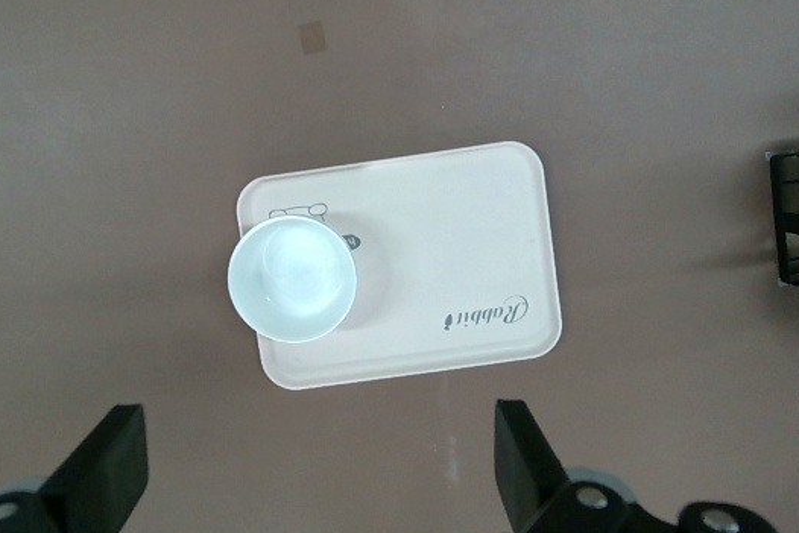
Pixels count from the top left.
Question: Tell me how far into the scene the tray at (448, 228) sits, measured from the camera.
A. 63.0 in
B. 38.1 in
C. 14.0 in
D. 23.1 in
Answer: D

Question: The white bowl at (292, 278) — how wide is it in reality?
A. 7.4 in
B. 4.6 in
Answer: B

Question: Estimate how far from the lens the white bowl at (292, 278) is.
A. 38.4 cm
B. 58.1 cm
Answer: B

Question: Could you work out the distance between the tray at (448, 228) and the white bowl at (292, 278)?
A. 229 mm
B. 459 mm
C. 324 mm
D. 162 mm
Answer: D

